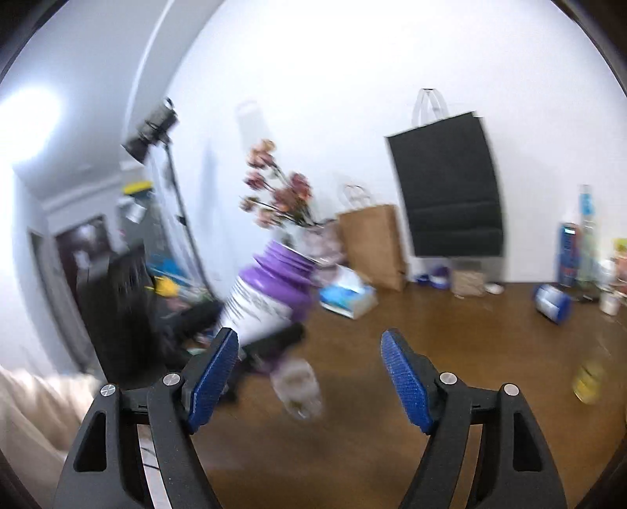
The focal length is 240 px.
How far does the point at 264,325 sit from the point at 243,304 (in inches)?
0.89

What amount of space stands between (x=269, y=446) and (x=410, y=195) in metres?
0.622

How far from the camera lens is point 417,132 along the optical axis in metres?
0.469

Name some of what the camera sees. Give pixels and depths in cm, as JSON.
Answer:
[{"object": "brown table", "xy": [451, 352], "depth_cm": 38.7}]

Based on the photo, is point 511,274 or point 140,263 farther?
point 511,274

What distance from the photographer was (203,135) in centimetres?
131.4

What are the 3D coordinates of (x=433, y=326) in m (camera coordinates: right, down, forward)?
(0.282, 0.139, 0.486)

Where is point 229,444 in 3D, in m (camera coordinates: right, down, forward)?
(-0.138, 0.309, 0.314)

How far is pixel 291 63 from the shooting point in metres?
0.712

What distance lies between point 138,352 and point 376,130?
2.570 ft

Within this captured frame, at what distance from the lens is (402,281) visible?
2.405ft

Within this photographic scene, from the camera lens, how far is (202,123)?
127.1cm

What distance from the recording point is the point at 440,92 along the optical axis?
0.464m

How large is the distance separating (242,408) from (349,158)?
2.569ft

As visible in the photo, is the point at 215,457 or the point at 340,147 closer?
the point at 215,457

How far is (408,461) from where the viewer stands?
0.218 meters

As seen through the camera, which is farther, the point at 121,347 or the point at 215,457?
the point at 215,457

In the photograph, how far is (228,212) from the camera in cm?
140.8
